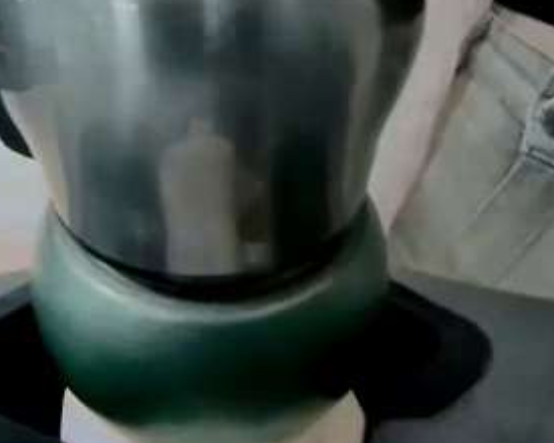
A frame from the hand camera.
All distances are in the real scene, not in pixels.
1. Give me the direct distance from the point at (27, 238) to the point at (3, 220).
2.0 inches
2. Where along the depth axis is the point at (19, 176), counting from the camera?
12.7 inches
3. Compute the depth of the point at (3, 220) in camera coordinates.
10.6 inches
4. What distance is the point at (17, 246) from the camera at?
10.0 inches
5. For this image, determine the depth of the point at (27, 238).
10.4 inches
